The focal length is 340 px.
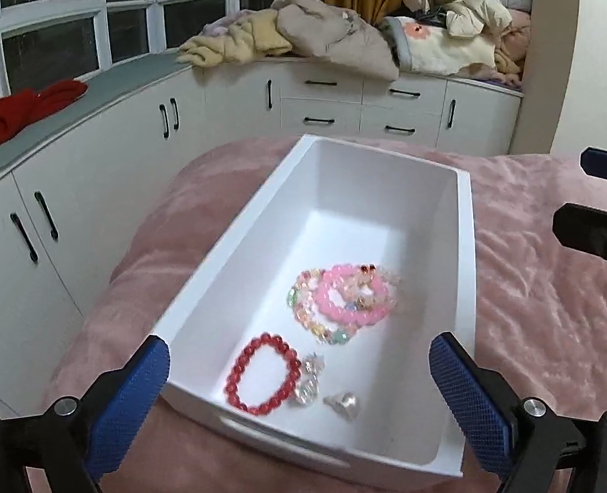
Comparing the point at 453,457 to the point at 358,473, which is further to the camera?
the point at 358,473

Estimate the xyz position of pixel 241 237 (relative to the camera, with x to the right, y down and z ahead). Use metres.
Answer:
(-0.045, -0.006, 0.239)

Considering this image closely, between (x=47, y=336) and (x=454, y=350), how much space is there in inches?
35.32

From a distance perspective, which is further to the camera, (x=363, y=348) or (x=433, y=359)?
(x=363, y=348)

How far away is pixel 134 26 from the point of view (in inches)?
60.51

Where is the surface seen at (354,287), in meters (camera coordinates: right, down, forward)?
(0.051, 0.040, 0.327)

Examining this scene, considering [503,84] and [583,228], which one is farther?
[503,84]

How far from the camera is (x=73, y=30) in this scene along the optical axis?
1078 mm

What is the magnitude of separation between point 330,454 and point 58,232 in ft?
2.677

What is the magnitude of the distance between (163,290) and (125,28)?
6.514 ft

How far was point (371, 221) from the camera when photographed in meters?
0.398

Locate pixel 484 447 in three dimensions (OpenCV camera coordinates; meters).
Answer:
(0.047, 0.052, 0.066)

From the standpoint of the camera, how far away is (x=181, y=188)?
47.5 cm

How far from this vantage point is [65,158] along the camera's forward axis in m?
0.648

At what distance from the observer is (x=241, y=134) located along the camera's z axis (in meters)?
1.500

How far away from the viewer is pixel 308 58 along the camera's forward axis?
1219 mm

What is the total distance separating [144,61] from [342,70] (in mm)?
1070

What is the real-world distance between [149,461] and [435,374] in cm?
21.1

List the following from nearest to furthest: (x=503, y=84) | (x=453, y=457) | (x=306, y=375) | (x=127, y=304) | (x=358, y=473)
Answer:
(x=453, y=457), (x=358, y=473), (x=306, y=375), (x=127, y=304), (x=503, y=84)

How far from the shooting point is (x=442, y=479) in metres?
0.131

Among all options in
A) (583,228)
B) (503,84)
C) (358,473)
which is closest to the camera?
(583,228)

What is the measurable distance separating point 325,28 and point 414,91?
453 millimetres

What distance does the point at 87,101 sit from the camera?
79.3 cm
